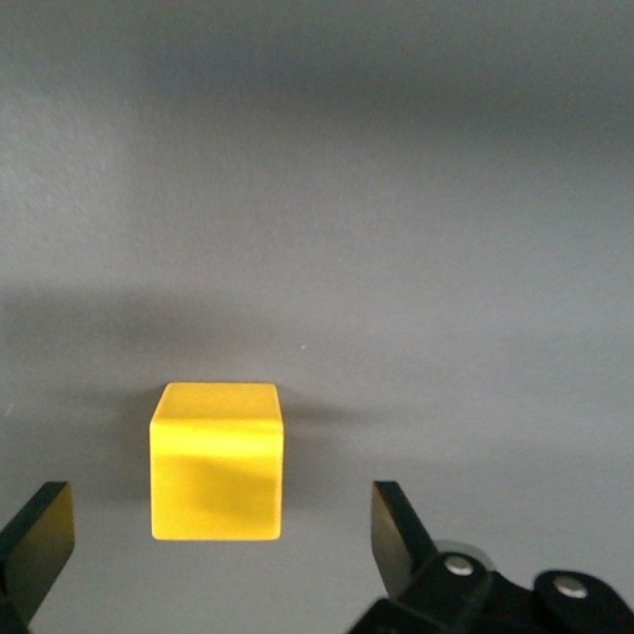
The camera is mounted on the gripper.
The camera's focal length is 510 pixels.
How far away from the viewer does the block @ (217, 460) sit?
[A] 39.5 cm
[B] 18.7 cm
[B] 18.7 cm
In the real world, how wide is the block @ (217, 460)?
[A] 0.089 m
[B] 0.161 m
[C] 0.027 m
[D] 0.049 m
[D] 0.049 m
